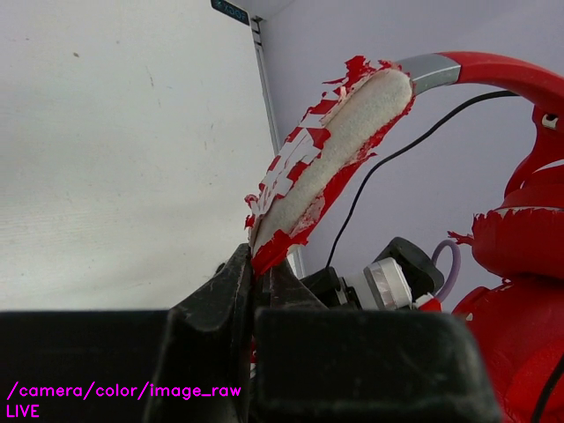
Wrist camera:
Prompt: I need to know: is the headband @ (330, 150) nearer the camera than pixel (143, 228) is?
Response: yes

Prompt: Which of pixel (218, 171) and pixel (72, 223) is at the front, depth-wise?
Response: I'd say pixel (72, 223).

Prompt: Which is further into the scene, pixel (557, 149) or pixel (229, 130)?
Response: Farther: pixel (229, 130)

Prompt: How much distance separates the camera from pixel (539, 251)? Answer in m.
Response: Somewhere near 0.136 meters.

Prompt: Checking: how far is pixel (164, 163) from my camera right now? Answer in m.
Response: Its depth is about 0.545 meters.

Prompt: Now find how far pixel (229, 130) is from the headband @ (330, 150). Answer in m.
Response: 0.591 meters

